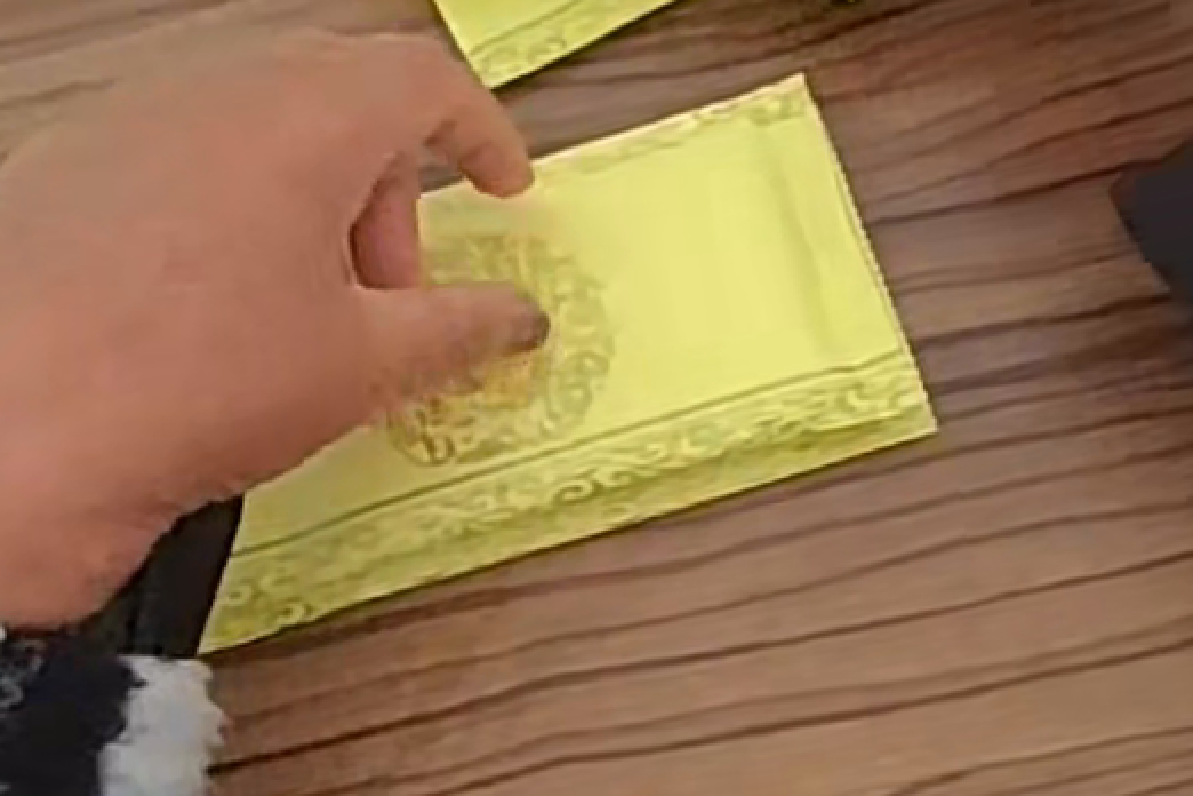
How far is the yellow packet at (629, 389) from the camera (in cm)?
37.0
